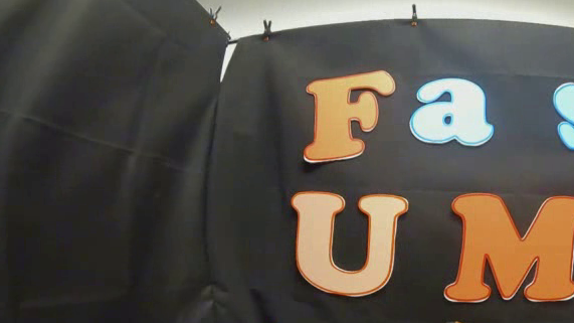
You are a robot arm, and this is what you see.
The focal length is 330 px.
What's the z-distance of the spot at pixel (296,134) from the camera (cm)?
99.1cm.

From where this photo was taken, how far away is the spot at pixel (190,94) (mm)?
993mm.

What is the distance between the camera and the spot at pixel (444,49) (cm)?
85.7cm.

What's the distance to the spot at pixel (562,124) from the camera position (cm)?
61.9cm.

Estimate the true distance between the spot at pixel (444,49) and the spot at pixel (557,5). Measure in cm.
163.8cm.

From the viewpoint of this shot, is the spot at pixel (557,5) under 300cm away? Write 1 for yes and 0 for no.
1

